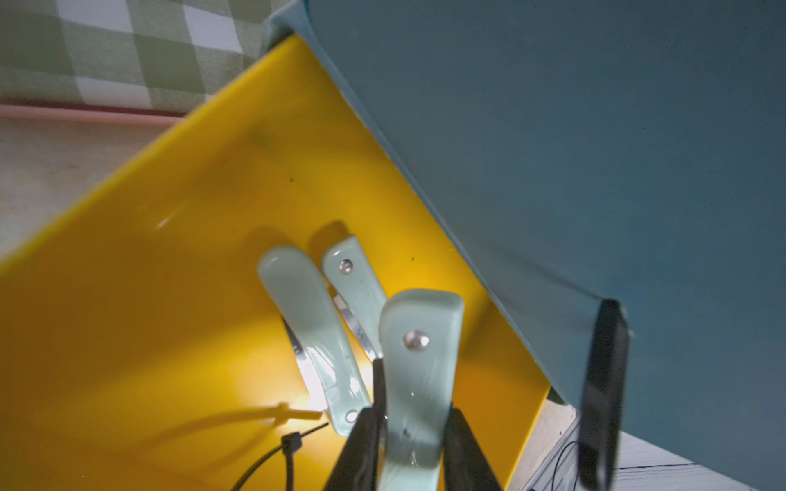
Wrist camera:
Gripper needs to face the open yellow drawer seen at (170, 298). What's the shift across and up/down?
A) 0.091 m right; 0.027 m down
B) 0.091 m right; 0.027 m up
C) 0.091 m left; 0.027 m down
D) 0.091 m left; 0.027 m up
D
Please find the distance between the pale teal knife seen at (418, 340) and the gripper's fingertips.
A) 0.038 m
B) 0.060 m
C) 0.025 m
A
What's the depth of the open yellow drawer seen at (170, 298) in this frame?
A) 0.070 m
B) 0.107 m
B
